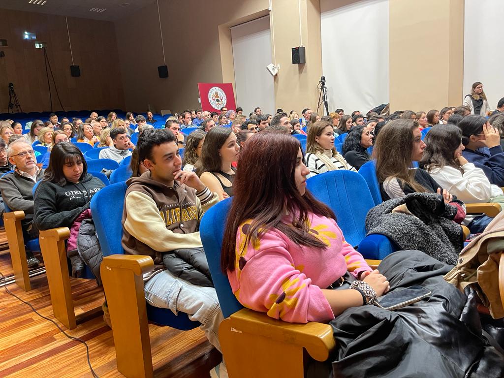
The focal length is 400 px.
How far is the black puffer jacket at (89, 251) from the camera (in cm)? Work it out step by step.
Edges: (81, 222), (99, 285)
Real span ~ 32.1 cm
Span in pixels = sqrt((99 - 81)**2 + (285 - 222)**2) = 66 px
Distance = focal length * real span / span in pixels = 400 * 32.1 / 66 = 194.5 cm
